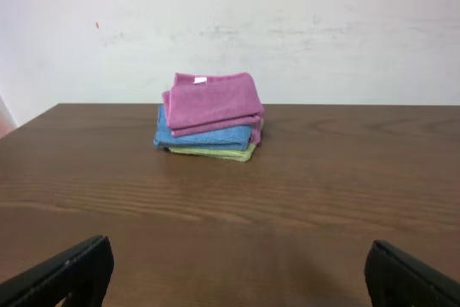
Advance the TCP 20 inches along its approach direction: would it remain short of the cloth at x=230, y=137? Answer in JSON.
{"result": false}

